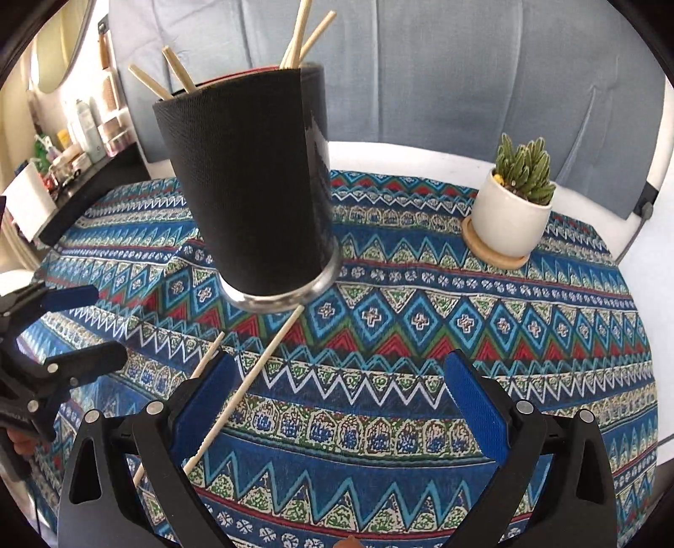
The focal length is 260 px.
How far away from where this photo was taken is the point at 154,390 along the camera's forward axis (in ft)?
0.495

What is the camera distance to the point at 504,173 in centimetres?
18.3

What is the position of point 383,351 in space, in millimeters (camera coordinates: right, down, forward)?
(33, 49, 173)

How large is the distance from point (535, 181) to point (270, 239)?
0.220m

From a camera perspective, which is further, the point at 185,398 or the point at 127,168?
the point at 127,168

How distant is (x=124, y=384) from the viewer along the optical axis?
0.150 m

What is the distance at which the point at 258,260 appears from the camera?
167 millimetres

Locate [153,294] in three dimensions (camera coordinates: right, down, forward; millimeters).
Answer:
(-174, 13, 203)

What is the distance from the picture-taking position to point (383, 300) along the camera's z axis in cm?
19.9

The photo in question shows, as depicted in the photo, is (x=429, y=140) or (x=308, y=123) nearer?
(x=308, y=123)

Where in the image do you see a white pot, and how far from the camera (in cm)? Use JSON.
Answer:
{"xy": [513, 210], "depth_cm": 17.5}

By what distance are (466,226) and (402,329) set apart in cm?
14.0

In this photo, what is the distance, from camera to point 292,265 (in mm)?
177

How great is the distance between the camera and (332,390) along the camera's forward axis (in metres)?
0.156

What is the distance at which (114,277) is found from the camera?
231 millimetres

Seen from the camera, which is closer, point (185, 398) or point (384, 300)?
point (185, 398)

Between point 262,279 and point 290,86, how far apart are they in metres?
0.128

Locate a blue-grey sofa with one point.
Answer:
(463, 63)

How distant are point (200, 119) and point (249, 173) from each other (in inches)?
1.56
